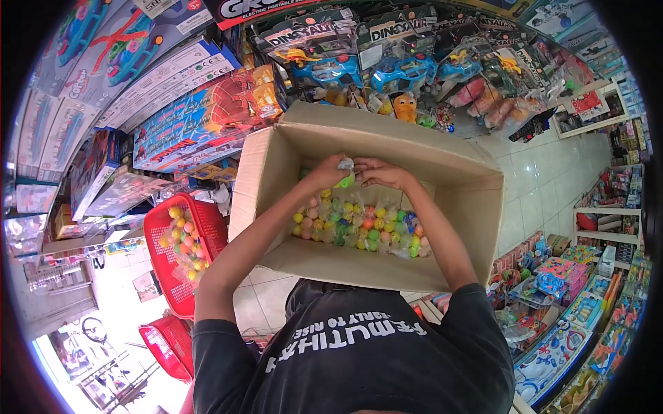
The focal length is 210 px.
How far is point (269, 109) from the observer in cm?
36.3

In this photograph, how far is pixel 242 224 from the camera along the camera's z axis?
0.411 metres

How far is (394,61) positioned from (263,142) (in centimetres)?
30.8

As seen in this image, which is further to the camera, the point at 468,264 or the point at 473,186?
the point at 473,186

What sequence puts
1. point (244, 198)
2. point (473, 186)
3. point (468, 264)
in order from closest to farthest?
point (468, 264) < point (244, 198) < point (473, 186)

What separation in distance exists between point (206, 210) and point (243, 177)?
11.16 inches

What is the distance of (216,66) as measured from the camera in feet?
0.978

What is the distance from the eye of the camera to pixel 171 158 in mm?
408

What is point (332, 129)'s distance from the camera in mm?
368

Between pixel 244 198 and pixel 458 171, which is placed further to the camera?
pixel 458 171

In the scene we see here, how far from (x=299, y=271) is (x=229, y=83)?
1.342 ft

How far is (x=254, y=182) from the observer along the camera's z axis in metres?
0.379

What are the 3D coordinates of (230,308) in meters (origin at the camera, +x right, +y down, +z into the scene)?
(-0.150, 0.148, 0.263)

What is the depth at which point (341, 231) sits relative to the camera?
695mm

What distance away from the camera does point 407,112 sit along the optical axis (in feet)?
2.496

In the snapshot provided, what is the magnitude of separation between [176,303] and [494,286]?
193.3cm

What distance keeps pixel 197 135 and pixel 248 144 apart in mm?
121

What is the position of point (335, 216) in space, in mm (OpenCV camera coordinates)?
(9, 27, 698)

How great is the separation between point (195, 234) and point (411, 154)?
2.332ft

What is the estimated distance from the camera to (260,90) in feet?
1.104

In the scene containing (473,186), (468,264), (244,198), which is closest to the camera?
(468,264)

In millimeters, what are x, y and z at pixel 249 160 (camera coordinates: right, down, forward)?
(-176, -100, 420)
